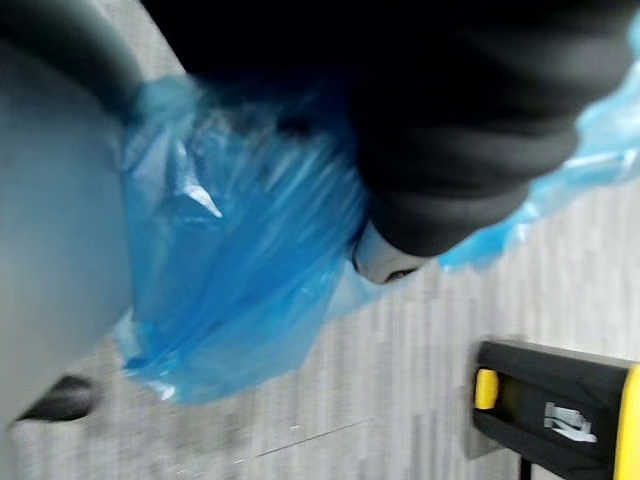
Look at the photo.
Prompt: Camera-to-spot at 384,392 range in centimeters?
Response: about 80.8 centimeters

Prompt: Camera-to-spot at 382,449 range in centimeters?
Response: about 80.1 centimeters

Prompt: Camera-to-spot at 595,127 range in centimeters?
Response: about 8.7 centimeters

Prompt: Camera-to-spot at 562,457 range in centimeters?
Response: about 73.4 centimeters

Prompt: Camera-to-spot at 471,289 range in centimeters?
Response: about 103.2 centimeters

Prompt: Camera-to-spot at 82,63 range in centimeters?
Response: about 13.0 centimeters

